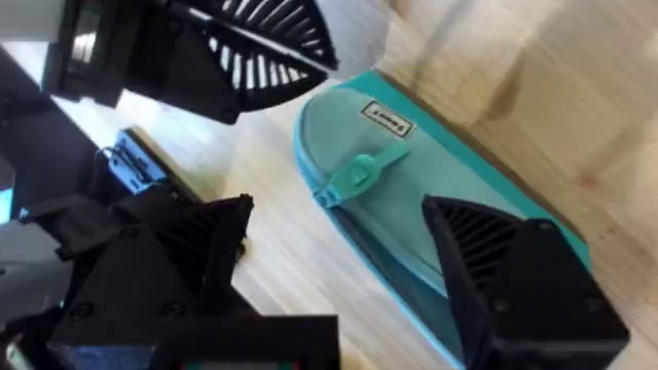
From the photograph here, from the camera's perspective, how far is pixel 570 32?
0.220 metres

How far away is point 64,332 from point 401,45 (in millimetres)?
245

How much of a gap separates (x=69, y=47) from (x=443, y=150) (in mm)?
198

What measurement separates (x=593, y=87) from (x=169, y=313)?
252 millimetres

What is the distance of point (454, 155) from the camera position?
24.1 cm

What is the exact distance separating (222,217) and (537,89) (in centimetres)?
20.6

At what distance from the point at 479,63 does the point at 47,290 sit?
35.2cm

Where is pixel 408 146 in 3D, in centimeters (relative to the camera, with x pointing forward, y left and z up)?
(23.3, -4.6, 2.1)

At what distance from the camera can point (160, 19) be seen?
15.9 cm

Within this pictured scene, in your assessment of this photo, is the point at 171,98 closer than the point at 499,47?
Yes

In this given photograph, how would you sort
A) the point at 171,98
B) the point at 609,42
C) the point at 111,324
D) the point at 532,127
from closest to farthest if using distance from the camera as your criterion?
the point at 111,324 < the point at 171,98 < the point at 609,42 < the point at 532,127

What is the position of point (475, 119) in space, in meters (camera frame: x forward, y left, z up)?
(0.262, -0.099, 0.042)

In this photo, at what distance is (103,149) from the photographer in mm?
473

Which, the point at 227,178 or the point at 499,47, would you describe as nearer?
the point at 499,47

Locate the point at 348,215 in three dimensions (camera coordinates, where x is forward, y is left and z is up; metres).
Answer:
(0.218, -0.008, -0.021)

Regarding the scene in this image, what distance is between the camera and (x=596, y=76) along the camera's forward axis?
22.2 centimetres

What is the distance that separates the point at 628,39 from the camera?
20.9 centimetres

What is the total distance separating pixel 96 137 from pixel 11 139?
0.645 ft

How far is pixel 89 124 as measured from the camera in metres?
0.470

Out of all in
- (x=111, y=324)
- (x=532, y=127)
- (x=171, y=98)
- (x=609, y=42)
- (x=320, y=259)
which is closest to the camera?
(x=111, y=324)

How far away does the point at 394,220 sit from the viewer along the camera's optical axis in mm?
213

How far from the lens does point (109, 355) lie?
0.102m

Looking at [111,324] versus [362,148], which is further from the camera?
[362,148]
